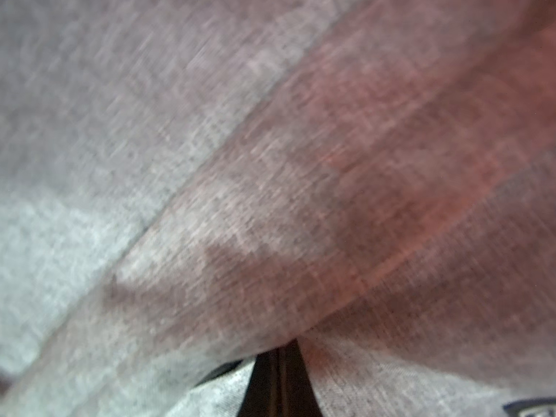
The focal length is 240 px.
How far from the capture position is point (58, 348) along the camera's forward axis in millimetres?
89

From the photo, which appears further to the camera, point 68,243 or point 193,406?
point 193,406

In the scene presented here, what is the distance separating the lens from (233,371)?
0.335 ft

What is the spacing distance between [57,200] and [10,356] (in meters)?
0.059

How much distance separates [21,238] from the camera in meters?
0.082

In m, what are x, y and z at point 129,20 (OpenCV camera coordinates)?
(-0.040, -0.048, 0.064)

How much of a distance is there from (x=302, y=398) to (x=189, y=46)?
0.303 feet

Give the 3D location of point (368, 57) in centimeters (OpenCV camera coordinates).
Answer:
(2.6, -4.1, 6.9)

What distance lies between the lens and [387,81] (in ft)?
0.235

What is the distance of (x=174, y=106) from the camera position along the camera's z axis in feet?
0.235

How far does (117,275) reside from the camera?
0.271 ft

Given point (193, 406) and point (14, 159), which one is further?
point (193, 406)

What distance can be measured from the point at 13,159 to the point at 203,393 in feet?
0.338

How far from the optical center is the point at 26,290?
8.6cm

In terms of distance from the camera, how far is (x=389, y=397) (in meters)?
0.096

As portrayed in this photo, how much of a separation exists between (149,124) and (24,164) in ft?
0.130

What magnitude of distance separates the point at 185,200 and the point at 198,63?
0.126 ft

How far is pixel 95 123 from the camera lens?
0.070 meters

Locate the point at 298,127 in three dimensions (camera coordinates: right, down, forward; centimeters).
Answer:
(0.6, -2.3, 7.4)
